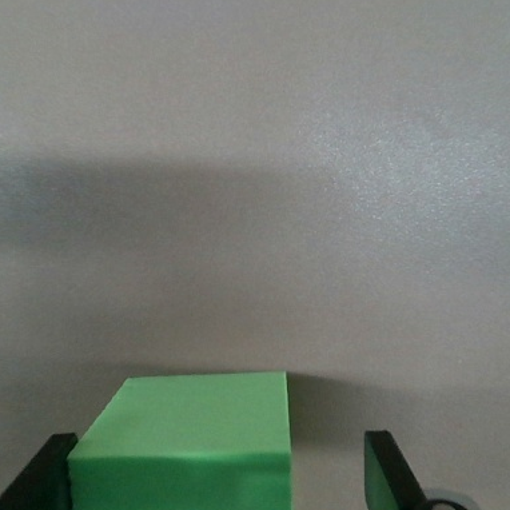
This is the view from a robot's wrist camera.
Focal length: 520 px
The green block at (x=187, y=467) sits 1.3 inches from the gripper's fingertips.
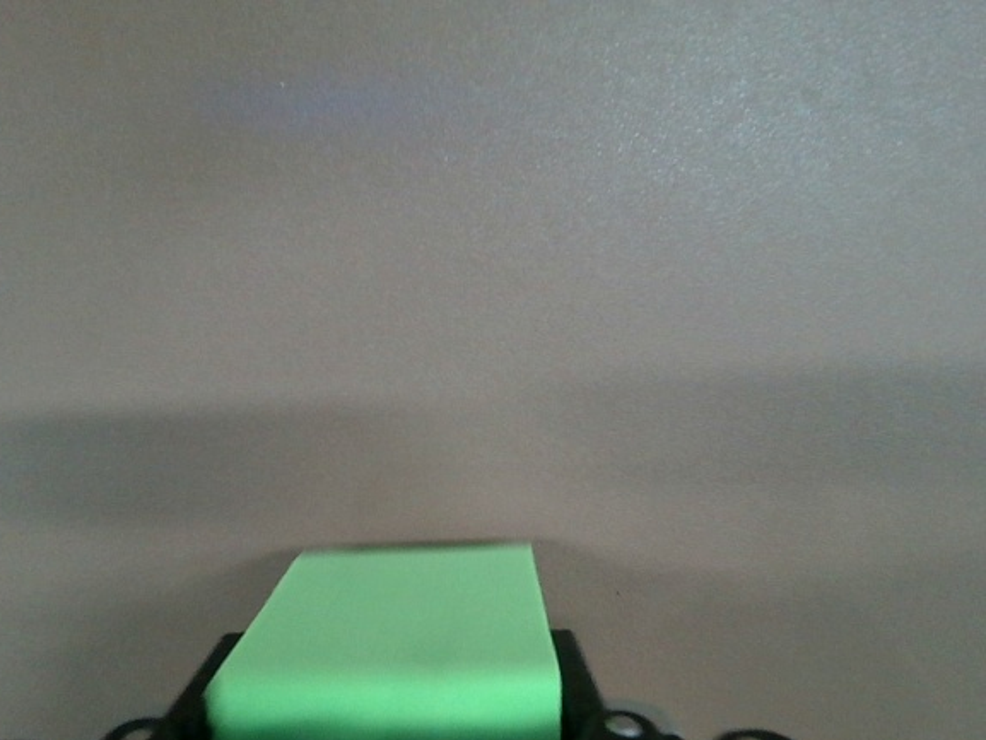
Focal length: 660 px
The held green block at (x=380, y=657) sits 1.8 inches from the gripper's fingertips.
